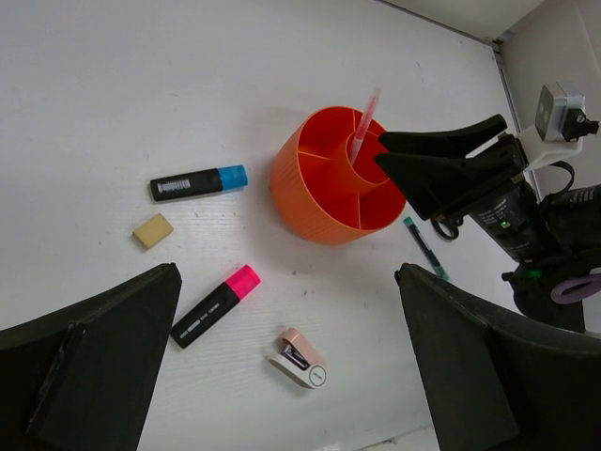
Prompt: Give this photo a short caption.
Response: Robot arm at a desk organiser

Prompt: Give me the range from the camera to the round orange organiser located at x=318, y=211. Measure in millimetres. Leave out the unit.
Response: 368

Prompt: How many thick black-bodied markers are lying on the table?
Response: Two markers

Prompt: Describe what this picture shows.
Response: A black robot gripper reaches over a round orange organiser on a white table, with markers, a small tan block and a small pink and white stapler-like item lying nearby.

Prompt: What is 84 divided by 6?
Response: 84 divided by 6 is 14.

